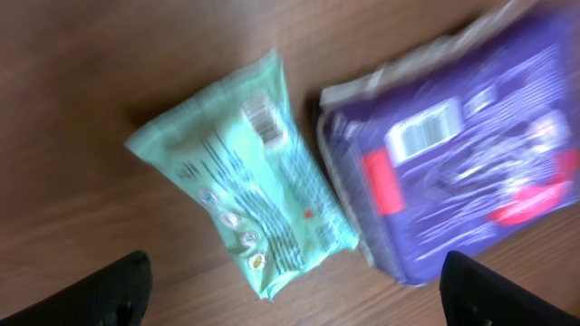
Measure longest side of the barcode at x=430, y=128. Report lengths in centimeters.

From one end to the other, the barcode at x=430, y=128 is roughly 3.6 cm.

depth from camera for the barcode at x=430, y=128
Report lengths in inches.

The barcode at x=430, y=128 appears at a camera distance of 5.3 in.

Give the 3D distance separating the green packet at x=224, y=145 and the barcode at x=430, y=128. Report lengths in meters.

The real-world distance between the green packet at x=224, y=145 and the barcode at x=430, y=128 is approximately 0.097 m.

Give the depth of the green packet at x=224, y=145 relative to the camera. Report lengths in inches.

The depth of the green packet at x=224, y=145 is 5.7 in.

